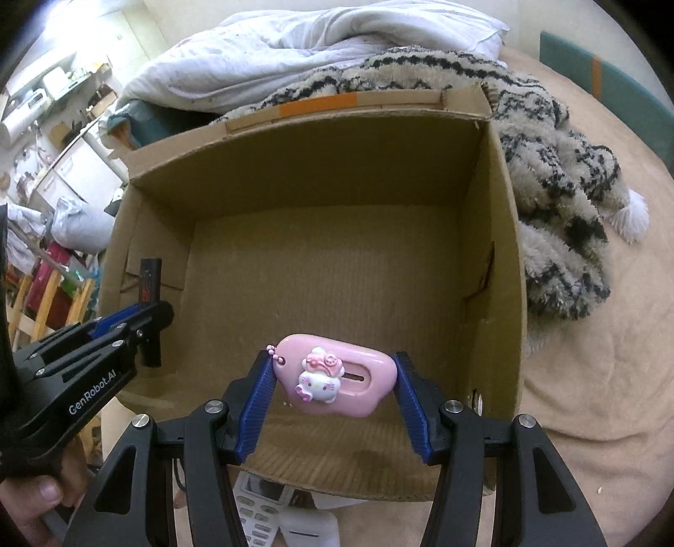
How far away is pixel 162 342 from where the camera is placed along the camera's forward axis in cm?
21.6

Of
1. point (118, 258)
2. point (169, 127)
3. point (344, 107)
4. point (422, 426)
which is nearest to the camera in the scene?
point (422, 426)

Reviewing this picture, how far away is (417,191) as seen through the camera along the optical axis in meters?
0.179

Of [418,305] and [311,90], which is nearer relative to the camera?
[418,305]

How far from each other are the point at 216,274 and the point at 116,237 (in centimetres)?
10.9

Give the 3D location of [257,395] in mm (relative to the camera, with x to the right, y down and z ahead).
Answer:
(-29, 38, 87)

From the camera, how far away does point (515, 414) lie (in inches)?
2.93

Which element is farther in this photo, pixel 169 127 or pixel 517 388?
pixel 169 127

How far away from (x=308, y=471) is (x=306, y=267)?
155mm

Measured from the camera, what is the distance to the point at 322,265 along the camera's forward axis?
8.33 inches

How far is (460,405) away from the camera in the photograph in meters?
0.074

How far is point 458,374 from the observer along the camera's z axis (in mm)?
166

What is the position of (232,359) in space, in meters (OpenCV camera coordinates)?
(-0.092, 0.061, 0.214)

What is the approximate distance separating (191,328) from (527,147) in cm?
36.6

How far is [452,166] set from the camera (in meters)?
0.141

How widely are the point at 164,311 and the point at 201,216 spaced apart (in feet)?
0.429

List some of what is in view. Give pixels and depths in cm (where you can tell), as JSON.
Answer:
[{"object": "pink Hello Kitty cutter", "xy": [337, 378], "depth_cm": 9.9}, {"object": "white remote", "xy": [261, 513]}, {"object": "fuzzy black-and-white blanket", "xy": [555, 177]}]

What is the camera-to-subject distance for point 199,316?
233 millimetres
